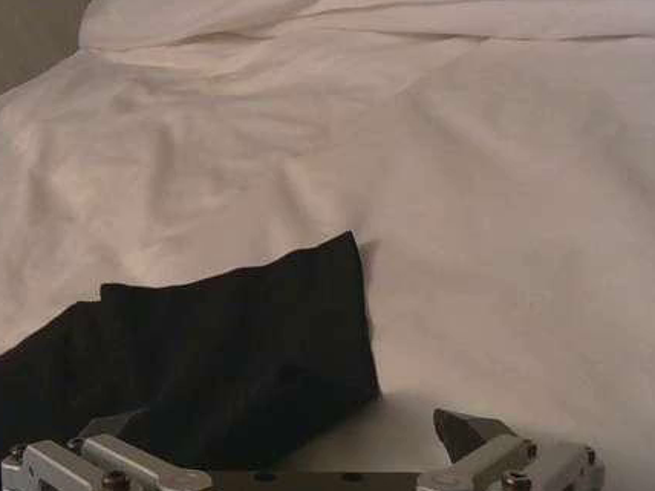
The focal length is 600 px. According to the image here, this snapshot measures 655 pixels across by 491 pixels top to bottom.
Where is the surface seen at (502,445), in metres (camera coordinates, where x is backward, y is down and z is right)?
(-0.149, 0.049, 0.043)

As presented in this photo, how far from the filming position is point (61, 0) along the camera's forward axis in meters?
3.102

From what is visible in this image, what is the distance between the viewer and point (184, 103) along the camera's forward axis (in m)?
0.657

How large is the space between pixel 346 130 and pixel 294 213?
0.364 feet

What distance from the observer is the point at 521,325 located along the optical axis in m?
0.257

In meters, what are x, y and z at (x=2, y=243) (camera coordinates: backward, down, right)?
(-0.521, -0.002, -0.297)

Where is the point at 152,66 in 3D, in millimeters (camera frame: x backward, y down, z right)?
(-998, -300, -294)

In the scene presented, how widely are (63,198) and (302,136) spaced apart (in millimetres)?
244

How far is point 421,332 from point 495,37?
1.009ft

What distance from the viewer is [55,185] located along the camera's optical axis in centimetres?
58.9

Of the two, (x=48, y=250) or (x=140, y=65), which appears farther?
(x=140, y=65)

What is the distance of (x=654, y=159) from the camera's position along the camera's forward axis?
0.309 meters

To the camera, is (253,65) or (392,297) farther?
(253,65)

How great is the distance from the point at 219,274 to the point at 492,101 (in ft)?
0.685

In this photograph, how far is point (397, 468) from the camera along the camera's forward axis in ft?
0.734

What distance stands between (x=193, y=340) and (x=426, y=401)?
132mm

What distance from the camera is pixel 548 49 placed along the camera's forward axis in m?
0.438

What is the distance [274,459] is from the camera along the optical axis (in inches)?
9.64

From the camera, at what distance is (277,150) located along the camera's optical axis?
19.38 inches

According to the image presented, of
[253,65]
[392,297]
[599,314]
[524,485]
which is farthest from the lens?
[253,65]

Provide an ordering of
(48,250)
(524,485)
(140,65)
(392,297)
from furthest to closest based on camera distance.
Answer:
(140,65)
(48,250)
(392,297)
(524,485)

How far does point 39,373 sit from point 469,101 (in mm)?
323

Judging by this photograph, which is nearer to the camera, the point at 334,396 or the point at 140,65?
the point at 334,396
